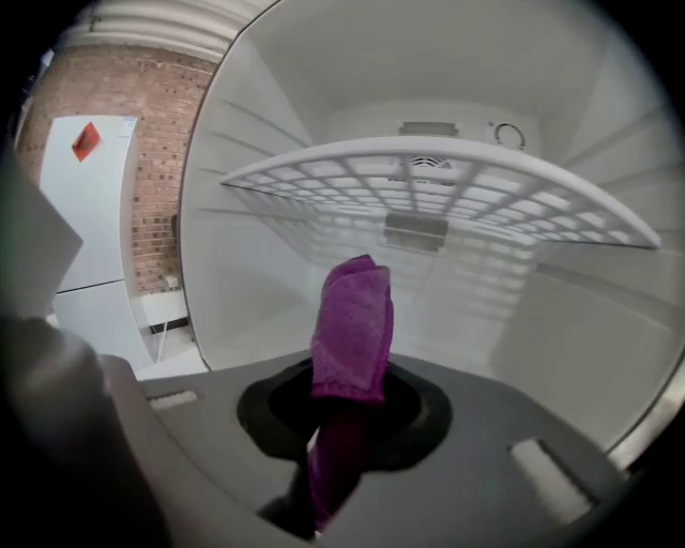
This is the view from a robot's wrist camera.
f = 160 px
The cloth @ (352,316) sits 8.5 cm from the camera.
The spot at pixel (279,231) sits 22.2 cm from the camera.
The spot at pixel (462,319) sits 19.7 cm from the camera.
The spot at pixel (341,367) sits 7.4 cm from the camera.
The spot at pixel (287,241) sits 24.0 cm from the camera.
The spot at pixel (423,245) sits 21.4 cm from the camera.
